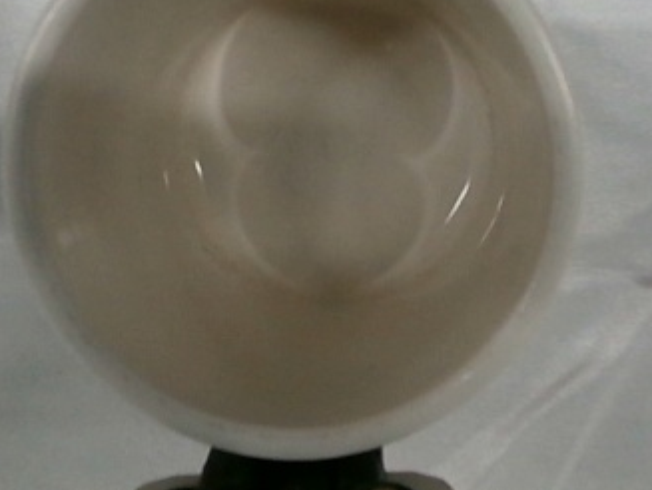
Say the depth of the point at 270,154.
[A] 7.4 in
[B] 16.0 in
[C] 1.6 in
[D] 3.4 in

A

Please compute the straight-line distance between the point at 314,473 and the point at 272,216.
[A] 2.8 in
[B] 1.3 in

A

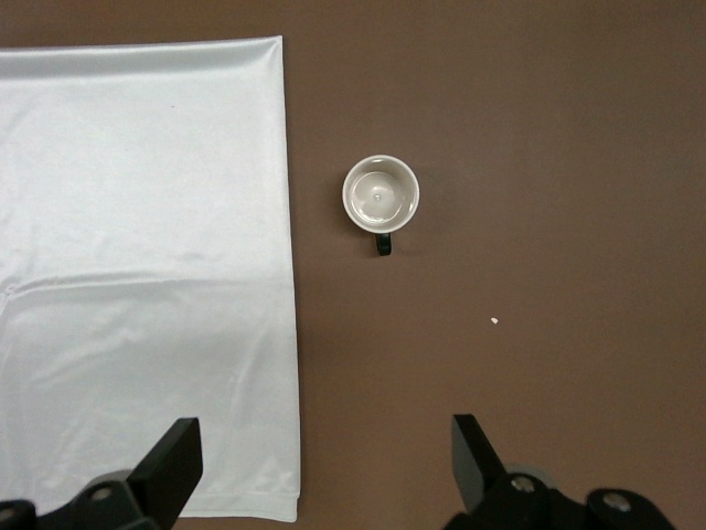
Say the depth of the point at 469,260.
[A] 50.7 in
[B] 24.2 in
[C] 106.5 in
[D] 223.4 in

B

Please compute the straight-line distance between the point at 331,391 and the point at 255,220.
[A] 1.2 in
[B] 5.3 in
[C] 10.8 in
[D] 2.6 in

C

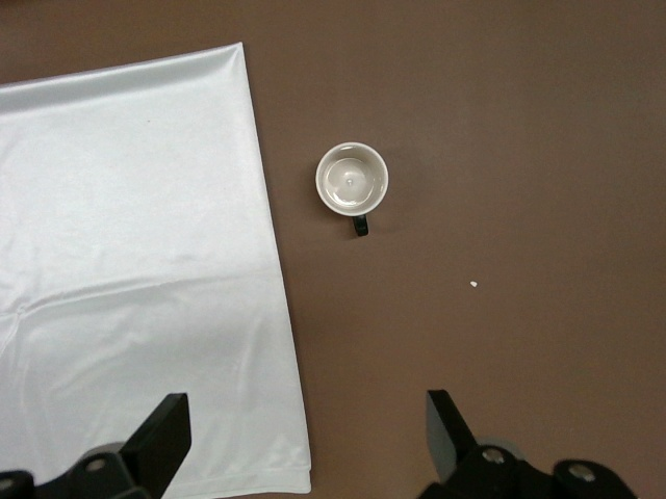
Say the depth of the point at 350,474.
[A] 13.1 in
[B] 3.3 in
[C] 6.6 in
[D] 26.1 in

D

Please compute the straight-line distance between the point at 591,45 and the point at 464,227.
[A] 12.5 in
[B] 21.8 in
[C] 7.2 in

A

